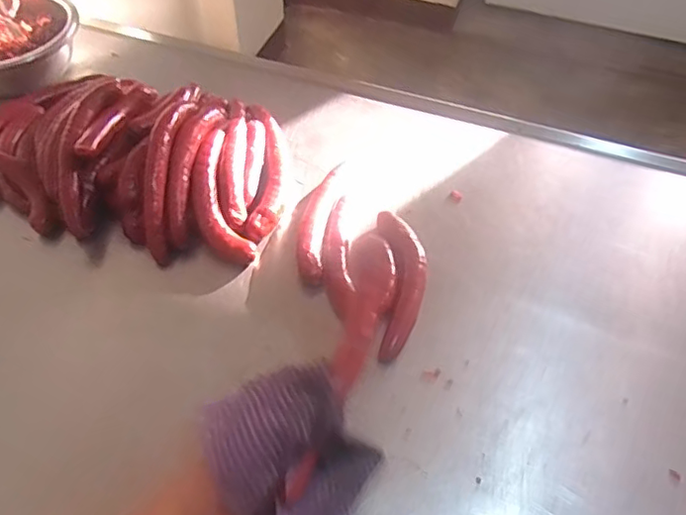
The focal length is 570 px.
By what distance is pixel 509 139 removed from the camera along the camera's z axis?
108.5 centimetres

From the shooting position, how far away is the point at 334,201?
0.936 meters

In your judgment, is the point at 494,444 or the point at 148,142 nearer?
the point at 494,444

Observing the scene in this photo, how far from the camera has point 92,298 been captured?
930 mm

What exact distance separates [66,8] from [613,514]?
1.295 metres

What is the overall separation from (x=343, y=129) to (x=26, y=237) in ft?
1.907

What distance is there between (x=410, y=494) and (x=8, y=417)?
3.553 ft

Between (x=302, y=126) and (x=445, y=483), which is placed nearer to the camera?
(x=445, y=483)

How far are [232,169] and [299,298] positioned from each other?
0.244 metres

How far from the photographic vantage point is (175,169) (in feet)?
2.952

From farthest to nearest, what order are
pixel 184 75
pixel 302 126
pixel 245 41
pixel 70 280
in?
pixel 245 41 → pixel 184 75 → pixel 302 126 → pixel 70 280

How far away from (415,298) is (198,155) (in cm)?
42.5

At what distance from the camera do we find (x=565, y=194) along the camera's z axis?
100.7 cm

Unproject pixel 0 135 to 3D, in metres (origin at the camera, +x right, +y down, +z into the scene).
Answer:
(-0.606, -0.216, 1.004)

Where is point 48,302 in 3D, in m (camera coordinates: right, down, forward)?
(-0.491, 0.075, 0.944)

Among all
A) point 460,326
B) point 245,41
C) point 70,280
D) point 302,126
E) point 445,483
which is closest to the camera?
point 445,483

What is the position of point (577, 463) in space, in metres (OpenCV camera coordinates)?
(0.300, 0.262, 0.725)

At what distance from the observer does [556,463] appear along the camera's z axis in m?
0.722

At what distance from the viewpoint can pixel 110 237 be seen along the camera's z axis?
36.61 inches

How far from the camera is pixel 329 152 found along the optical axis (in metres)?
1.054

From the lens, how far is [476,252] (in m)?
0.925

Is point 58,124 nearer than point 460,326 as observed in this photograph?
No

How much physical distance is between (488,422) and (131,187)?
2.136ft
